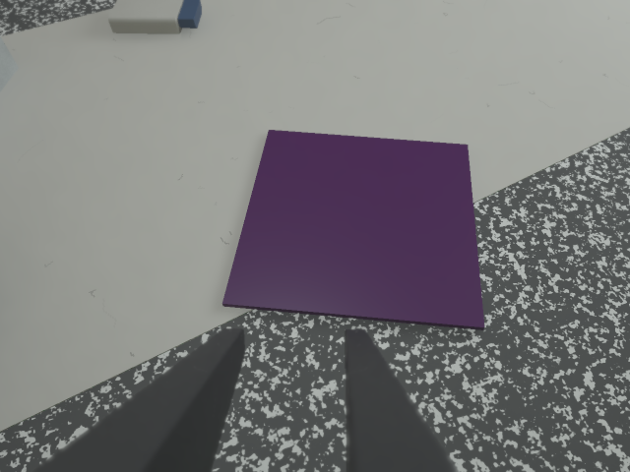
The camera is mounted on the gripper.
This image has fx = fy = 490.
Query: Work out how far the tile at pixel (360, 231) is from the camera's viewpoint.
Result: 20.6 centimetres, roughly.
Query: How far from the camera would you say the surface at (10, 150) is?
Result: Depth: 24.3 centimetres.
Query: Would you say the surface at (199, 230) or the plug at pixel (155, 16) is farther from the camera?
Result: The plug at pixel (155, 16) is further away.
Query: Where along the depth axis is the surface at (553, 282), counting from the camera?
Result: It's roughly 19.2 centimetres from the lens.
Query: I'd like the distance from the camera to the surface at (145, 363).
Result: It's roughly 17.7 centimetres from the lens.
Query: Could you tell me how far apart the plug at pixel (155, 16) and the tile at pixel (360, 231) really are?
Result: 19.4 centimetres or so.
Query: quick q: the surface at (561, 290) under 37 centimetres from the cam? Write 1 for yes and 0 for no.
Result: 1
